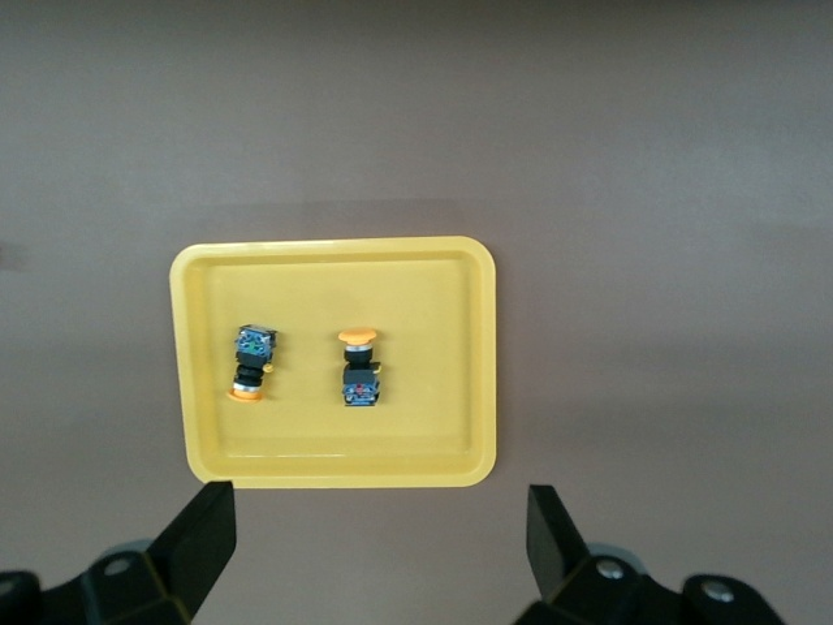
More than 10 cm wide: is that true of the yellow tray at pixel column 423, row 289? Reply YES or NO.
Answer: YES.
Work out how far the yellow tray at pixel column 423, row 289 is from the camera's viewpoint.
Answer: Roughly 537 mm.
